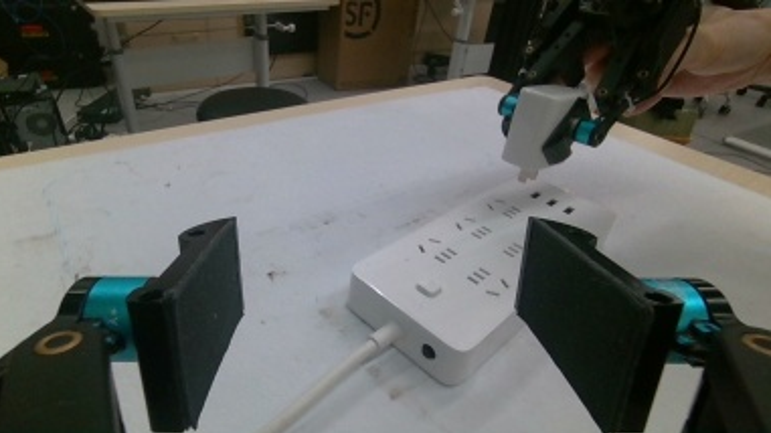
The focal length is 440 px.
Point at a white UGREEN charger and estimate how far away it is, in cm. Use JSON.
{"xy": [436, 284], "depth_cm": 25.7}
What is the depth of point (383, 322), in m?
0.257
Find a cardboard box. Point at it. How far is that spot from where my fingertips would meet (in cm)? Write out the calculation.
Where the fingertips would meet: at (381, 250), depth: about 11.2 cm
Cardboard box: at (367, 27), depth: about 255.1 cm
Ahead = object depth - fingertip depth = 255.1 - 11.2 = 243.9 cm
Right of the fingertips: about 13.4 cm
Down from the fingertips: about -125.7 cm
Straight-line distance = sqrt(ahead^2 + right^2 + down^2) = sqrt(243.9^2 + 13.4^2 + (-125.7)^2) = 274.7 cm
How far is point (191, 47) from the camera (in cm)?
177.1
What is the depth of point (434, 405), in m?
0.230
